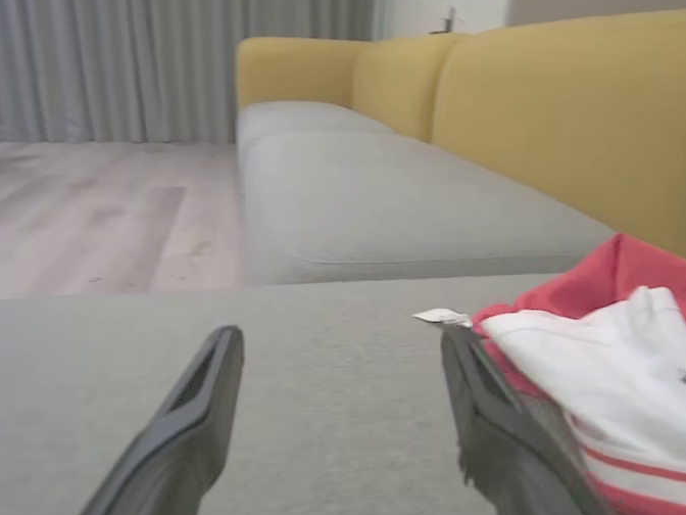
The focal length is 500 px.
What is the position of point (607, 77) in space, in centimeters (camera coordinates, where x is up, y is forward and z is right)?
(31.6, 89.5, 46.5)

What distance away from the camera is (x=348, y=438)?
0.25 m

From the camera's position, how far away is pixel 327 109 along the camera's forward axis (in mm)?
2313

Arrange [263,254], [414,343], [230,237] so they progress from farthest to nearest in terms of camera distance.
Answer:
[230,237] > [263,254] > [414,343]

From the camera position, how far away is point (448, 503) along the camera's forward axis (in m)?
0.22

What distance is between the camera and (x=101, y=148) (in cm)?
324.8

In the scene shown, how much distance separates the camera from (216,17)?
3.42 metres

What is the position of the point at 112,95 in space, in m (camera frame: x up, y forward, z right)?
(1.092, 3.444, -1.558)

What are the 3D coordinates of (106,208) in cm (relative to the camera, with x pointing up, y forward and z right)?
(19.1, 198.3, -93.6)

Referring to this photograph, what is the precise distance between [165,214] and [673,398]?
1.95 metres

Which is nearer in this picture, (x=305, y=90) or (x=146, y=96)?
(x=305, y=90)

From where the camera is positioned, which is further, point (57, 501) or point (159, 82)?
point (159, 82)

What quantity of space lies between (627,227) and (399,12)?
260.3 cm

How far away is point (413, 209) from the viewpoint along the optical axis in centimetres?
75.3

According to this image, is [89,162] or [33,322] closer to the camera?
[33,322]

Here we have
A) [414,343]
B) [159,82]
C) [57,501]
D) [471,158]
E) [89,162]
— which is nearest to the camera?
[57,501]

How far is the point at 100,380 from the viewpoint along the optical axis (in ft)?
0.97

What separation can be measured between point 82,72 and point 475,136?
9.895 ft

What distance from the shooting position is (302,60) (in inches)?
108.28

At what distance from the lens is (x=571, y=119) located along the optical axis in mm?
983

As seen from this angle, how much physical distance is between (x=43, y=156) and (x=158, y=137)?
32.38 inches

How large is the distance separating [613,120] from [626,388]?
2.549ft

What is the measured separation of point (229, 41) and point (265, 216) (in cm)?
303.7
